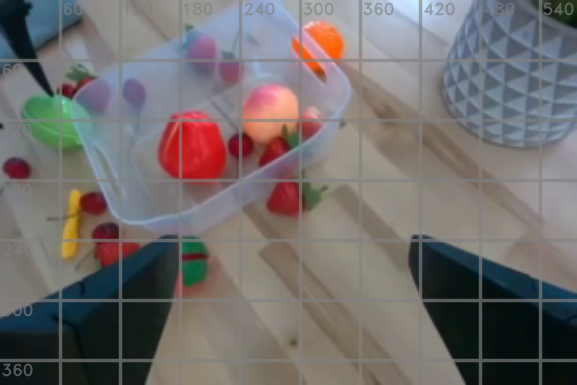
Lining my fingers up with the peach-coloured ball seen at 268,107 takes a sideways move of 14 mm to the left.
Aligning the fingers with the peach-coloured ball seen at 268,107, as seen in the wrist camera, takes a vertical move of 17 mm up.
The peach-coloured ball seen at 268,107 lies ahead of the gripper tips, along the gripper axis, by 214 mm.
